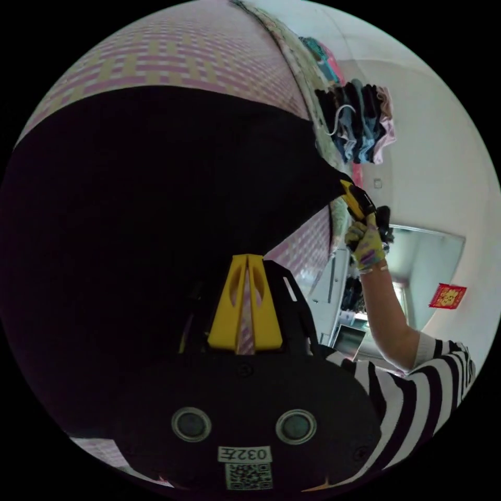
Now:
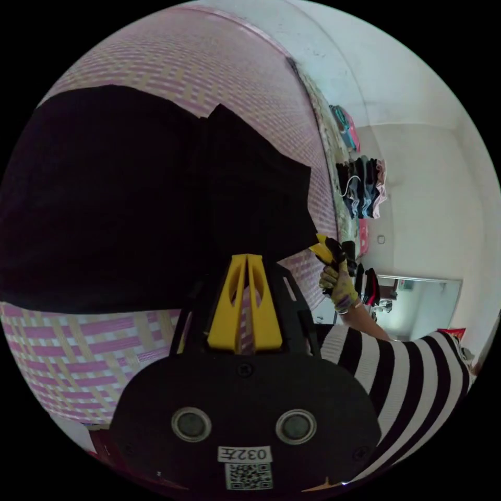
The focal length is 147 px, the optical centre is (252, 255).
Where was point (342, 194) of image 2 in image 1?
[330, 132]
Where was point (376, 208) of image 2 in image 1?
[379, 151]
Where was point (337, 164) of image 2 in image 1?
[317, 91]
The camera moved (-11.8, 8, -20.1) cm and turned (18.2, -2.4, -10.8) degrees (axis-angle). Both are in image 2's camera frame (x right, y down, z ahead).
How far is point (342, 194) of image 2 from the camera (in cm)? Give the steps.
Match in image 1: (330, 132)
Lens distortion: too large to triangulate
Estimated depth ≈ 67.4 cm
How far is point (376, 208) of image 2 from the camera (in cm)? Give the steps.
Match in image 1: (379, 151)
Lens distortion: too large to triangulate
Estimated depth ≈ 68.1 cm
